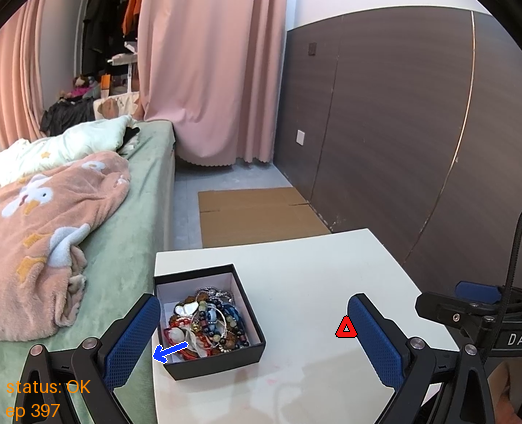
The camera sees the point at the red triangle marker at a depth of 27.1 cm.
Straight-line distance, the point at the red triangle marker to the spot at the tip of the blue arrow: 25.6 cm.
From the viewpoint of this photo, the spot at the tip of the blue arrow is 20.5 cm away.
